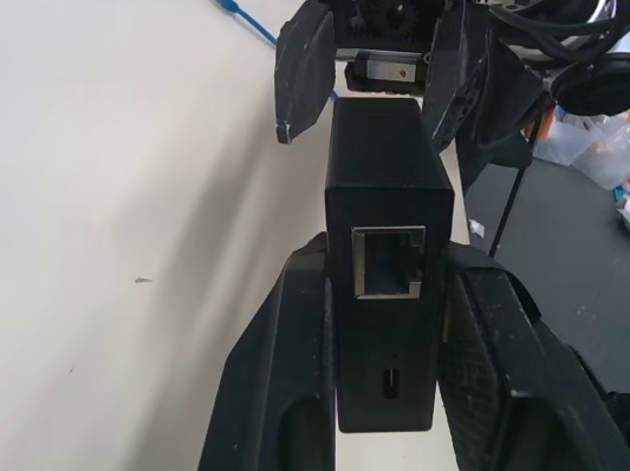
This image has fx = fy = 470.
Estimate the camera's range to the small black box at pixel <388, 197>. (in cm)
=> 7.4 cm
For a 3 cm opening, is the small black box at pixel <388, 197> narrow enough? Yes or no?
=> Yes
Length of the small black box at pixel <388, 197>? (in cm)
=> 7.4 cm
